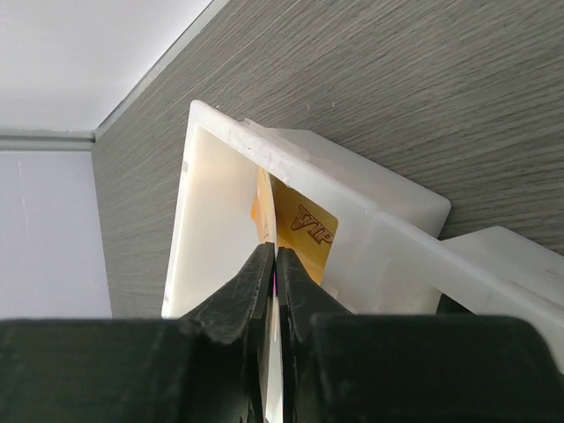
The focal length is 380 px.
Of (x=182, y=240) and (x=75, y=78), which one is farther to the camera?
(x=75, y=78)

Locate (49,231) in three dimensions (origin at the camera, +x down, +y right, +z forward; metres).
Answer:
(0.034, -0.396, 0.644)

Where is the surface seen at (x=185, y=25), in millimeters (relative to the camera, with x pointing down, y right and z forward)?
(-172, -89, 350)

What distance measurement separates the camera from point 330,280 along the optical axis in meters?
0.127

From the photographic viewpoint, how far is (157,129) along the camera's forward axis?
1.374ft

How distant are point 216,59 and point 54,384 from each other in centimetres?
31.7

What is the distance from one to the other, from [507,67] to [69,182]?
2.291 feet

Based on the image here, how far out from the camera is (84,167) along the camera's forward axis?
2.256 feet

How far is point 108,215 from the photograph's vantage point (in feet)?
1.942

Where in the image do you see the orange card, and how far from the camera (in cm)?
(308, 231), 19.0 cm

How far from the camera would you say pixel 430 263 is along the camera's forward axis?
0.323 feet

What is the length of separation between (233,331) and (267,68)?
22.9 centimetres

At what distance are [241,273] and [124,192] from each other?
18.13 inches

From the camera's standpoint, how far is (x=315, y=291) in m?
0.097

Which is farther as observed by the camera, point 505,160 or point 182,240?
point 182,240

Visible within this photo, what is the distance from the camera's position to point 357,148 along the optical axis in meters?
0.211

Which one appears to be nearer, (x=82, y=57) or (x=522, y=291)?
(x=522, y=291)

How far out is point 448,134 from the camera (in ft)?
0.562
